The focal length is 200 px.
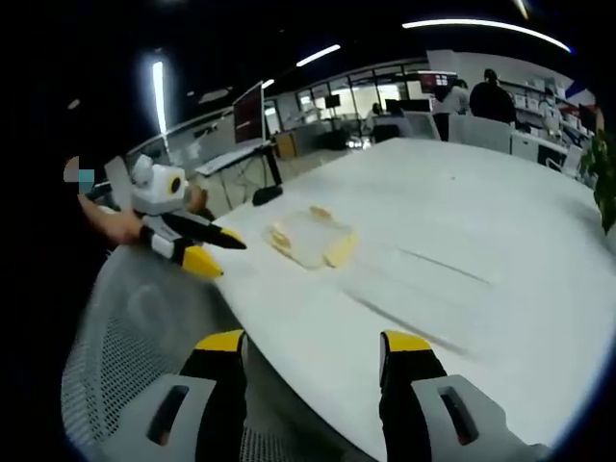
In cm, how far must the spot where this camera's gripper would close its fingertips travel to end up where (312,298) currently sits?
12.8

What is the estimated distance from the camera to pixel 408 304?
8.17 inches

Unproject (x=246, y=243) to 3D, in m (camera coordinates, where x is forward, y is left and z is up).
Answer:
(0.409, 0.133, -0.013)

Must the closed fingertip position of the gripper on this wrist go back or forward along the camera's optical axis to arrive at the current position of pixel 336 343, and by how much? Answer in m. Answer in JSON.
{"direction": "forward", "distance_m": 0.065}

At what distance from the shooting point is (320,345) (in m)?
0.195

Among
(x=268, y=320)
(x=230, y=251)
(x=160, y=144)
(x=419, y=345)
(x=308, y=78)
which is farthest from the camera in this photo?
(x=308, y=78)

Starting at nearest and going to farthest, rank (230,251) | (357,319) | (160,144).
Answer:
(357,319) → (230,251) → (160,144)

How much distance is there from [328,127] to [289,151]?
1214 millimetres

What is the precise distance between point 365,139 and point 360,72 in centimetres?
208.6

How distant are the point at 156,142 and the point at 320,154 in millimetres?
4259

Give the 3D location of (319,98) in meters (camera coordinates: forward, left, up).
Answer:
(4.760, -0.216, 3.859)

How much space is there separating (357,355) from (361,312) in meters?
0.054

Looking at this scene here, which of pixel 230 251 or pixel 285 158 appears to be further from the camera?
pixel 285 158

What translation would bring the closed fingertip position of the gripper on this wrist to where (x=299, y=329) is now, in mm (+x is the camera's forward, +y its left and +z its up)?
(90, 24, -51)

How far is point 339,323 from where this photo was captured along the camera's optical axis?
21.3cm

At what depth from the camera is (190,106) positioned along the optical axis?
3.696 metres

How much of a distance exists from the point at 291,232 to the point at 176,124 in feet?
18.229

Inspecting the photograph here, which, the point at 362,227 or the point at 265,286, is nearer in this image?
the point at 265,286

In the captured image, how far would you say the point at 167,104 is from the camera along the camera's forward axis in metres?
3.077

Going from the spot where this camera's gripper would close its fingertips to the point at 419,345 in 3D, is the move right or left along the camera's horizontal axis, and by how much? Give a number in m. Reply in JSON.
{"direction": "right", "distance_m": 0.041}

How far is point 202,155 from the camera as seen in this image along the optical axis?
4.299 metres

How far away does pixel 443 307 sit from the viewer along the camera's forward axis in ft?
0.614

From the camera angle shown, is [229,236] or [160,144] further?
[160,144]

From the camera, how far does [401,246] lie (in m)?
0.291

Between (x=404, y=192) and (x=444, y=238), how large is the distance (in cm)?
19.3

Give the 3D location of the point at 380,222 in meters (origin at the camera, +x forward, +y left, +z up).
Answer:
(0.356, -0.126, 0.025)

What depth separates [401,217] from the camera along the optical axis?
1.169ft
